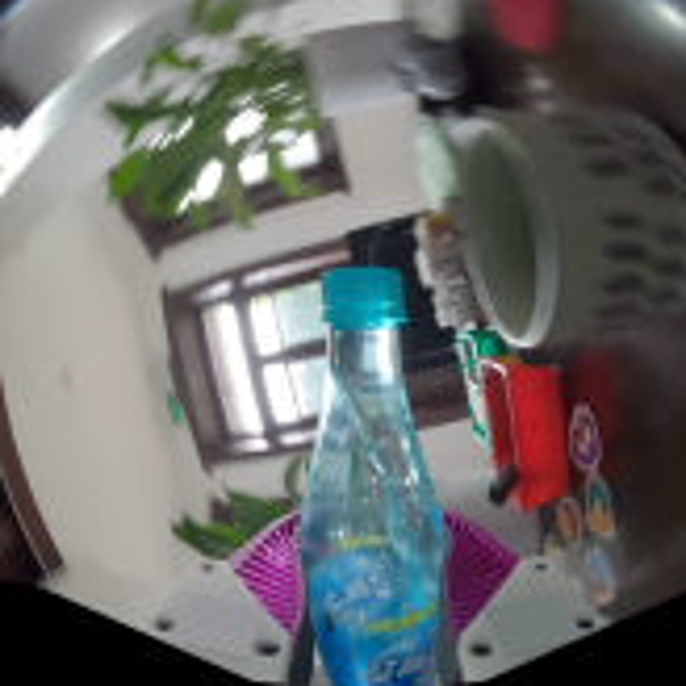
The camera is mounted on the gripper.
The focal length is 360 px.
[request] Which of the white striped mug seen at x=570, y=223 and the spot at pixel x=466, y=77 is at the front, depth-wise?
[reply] the white striped mug seen at x=570, y=223
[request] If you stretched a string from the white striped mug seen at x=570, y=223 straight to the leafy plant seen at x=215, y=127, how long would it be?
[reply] about 1.8 ft
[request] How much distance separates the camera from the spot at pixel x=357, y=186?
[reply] about 10.9 ft
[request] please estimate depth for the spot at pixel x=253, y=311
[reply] about 12.5 ft
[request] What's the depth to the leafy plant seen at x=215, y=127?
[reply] about 1.6 ft
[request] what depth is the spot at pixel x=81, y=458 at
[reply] about 7.3 ft
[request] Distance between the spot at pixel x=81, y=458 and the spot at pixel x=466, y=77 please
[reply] about 10.4 ft
